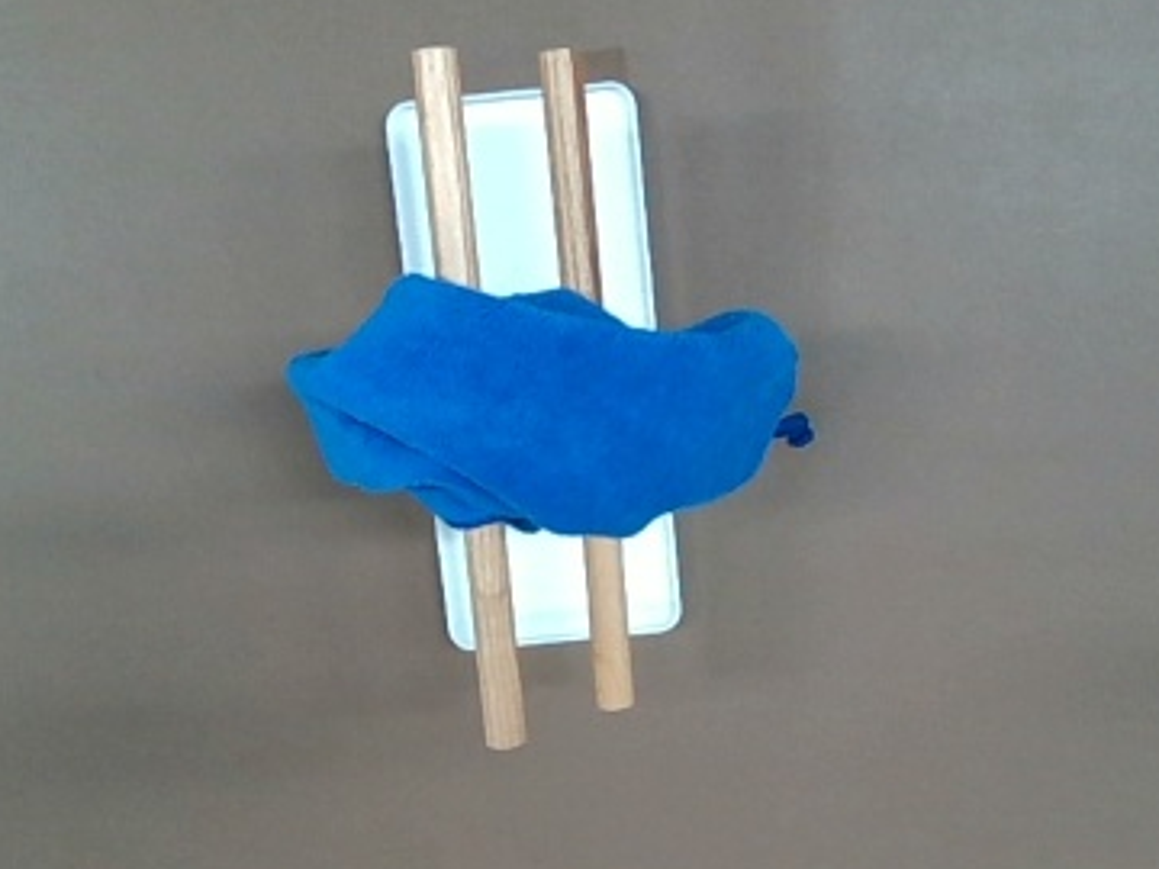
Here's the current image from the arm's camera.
Q: Grasp planning: width of the plush bright blue cloth? [cm]
A: 8.0 centimetres.
Q: Give me the range from the camera to the plush bright blue cloth. [cm]
A: 39.9 centimetres.
